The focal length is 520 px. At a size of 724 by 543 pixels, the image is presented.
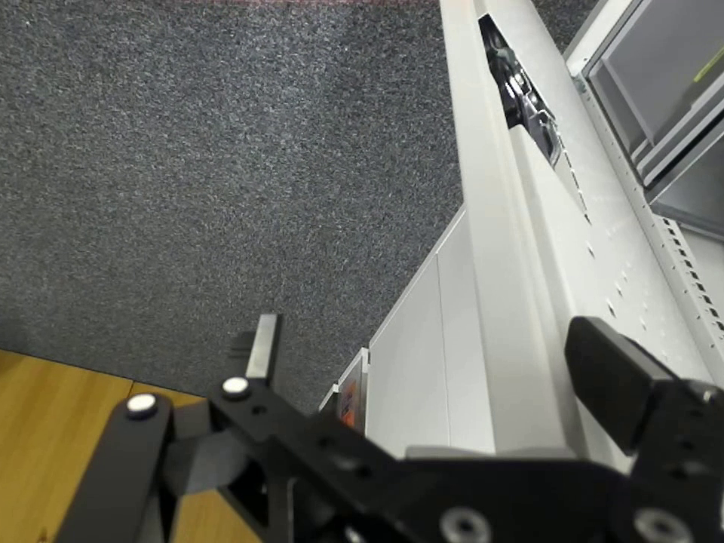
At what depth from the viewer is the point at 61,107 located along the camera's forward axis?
1495mm

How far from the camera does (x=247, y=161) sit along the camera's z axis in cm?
160.9

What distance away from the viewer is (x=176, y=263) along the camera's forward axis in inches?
78.09

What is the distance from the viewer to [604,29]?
1.250m

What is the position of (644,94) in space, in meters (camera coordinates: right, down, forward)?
(0.556, -0.351, 1.071)

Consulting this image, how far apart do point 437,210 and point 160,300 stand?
4.110 ft

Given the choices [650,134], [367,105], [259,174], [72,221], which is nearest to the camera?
[650,134]

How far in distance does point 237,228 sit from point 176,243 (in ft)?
0.878

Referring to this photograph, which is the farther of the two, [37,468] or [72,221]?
[37,468]

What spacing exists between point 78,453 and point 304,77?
83.24 inches

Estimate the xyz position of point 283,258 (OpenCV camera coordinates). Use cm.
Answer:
(-29.6, -5.0, 192.5)

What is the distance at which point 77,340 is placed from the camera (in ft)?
8.066

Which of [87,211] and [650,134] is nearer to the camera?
[650,134]

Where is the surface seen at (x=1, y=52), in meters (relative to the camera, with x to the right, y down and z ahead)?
(-1.011, -0.617, 1.373)

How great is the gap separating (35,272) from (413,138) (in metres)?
1.680

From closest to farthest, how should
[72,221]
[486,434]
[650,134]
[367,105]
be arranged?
[650,134], [486,434], [367,105], [72,221]

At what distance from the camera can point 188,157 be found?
63.40 inches

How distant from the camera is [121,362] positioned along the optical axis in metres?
2.576

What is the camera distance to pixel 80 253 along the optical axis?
6.473ft

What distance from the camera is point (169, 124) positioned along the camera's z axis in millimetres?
1523

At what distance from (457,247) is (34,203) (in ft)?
4.944

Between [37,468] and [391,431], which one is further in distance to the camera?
[37,468]

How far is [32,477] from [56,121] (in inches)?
66.88
